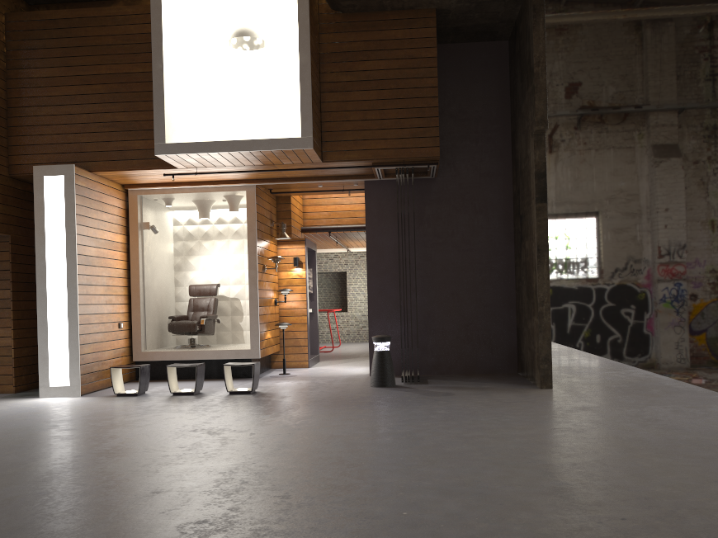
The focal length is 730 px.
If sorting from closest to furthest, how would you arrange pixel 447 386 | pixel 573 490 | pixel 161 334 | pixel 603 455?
1. pixel 573 490
2. pixel 603 455
3. pixel 447 386
4. pixel 161 334

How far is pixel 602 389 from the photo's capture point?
8.93 m

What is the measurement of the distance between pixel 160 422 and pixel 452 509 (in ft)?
13.6

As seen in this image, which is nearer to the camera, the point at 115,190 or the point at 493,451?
the point at 493,451

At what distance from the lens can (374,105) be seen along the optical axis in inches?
394

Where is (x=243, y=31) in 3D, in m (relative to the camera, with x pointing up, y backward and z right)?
(3.09, -9.68, -1.51)

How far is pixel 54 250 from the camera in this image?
9.74 metres

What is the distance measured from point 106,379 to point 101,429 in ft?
12.1

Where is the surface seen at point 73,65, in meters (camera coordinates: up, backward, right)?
(2.83, -10.34, -3.99)

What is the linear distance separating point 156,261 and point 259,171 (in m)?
3.12

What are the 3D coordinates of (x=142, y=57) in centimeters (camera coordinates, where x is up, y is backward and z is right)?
(293, -1026, -300)

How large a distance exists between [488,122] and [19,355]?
770cm

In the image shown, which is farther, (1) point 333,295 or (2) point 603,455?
(1) point 333,295

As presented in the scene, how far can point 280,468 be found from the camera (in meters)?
5.10

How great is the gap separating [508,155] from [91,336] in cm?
664

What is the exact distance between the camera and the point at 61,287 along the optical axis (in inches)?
383

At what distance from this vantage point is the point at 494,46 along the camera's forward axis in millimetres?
11314

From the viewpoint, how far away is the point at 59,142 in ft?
33.8

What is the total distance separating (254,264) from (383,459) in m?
6.44

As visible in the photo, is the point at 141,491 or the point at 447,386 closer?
the point at 141,491

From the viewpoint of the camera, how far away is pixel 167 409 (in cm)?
818

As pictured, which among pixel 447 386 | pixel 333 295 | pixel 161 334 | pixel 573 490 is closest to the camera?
pixel 573 490

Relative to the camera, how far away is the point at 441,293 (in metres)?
11.2
